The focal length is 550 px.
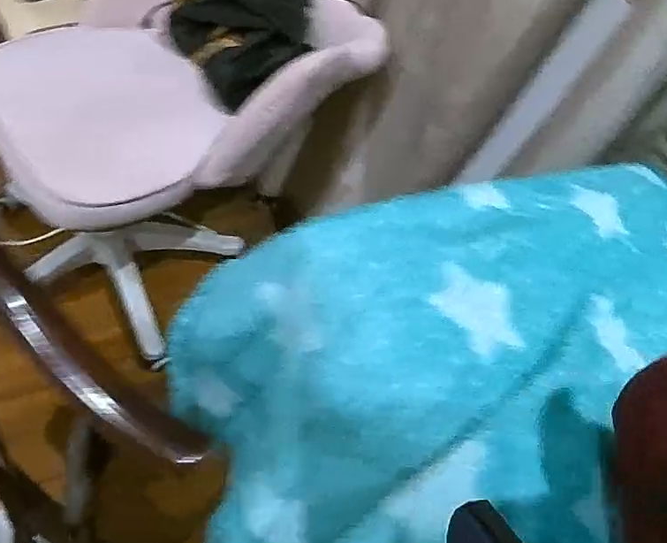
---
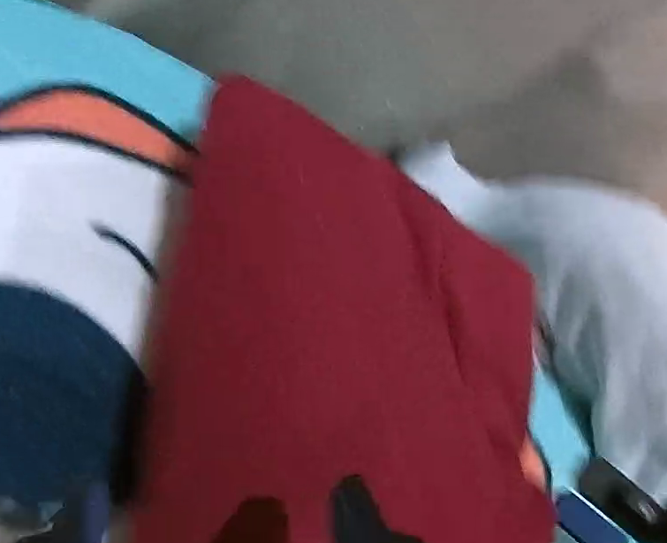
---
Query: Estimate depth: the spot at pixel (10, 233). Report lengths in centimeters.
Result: 18.7 cm
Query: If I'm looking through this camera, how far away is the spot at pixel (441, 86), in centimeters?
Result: 38.1 cm
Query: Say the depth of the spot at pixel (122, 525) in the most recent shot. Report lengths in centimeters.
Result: 16.3 cm
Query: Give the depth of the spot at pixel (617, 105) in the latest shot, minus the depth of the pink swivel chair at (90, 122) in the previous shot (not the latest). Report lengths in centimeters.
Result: -29.1 cm
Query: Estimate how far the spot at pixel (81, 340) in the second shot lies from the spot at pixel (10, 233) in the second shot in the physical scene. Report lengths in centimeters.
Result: 5.3 cm
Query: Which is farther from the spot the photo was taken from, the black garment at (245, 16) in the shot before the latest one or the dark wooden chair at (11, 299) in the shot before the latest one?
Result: the black garment
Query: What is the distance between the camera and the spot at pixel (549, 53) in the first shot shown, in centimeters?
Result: 62.2 cm
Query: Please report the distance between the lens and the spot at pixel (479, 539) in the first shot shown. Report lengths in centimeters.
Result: 9.4 cm
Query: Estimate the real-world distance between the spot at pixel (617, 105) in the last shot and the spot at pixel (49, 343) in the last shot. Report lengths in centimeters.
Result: 41.9 cm
